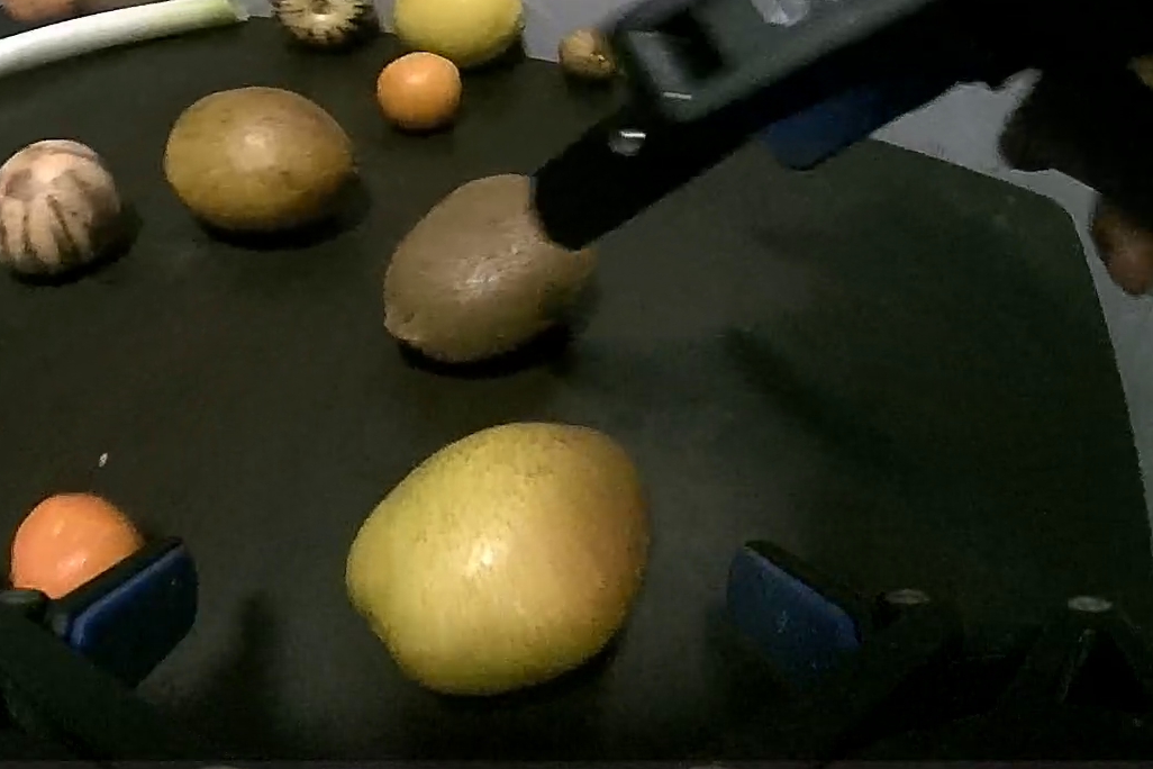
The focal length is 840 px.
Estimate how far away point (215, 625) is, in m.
0.191
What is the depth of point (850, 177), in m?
0.342
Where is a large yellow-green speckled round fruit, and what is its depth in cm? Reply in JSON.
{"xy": [497, 555], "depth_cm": 15.1}
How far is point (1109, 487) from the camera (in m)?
0.215
